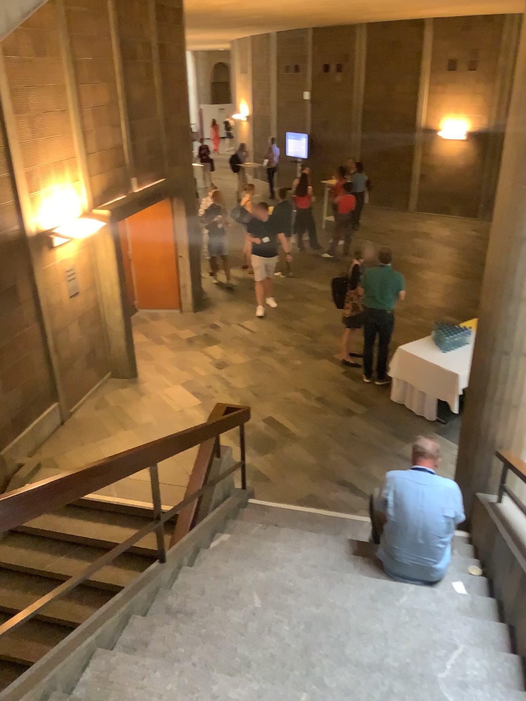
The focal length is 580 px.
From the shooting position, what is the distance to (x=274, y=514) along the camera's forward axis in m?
4.75

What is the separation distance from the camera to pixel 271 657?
2730 mm

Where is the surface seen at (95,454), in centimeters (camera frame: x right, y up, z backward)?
(-72, -49, -254)

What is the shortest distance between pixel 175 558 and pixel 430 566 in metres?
1.61

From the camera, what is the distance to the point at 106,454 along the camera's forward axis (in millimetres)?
2562

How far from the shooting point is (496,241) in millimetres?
4211

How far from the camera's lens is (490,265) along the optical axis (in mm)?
4297

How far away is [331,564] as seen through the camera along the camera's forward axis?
3881 mm

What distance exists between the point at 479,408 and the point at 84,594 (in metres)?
3.22

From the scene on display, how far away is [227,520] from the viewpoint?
4523 millimetres

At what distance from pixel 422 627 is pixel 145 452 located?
175 cm

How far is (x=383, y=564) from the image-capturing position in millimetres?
3789

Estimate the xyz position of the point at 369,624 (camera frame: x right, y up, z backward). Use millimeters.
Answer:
(575, -1501, -3098)

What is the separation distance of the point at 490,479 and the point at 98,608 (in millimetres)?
3047

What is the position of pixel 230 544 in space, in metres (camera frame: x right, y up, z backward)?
(-0.22, -1.40, -4.03)

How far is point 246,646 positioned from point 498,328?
282cm

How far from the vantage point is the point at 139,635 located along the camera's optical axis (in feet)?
9.02
